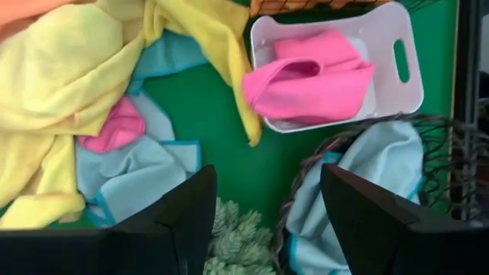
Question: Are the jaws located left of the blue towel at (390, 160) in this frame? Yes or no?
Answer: Yes

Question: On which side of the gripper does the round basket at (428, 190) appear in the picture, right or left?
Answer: Right

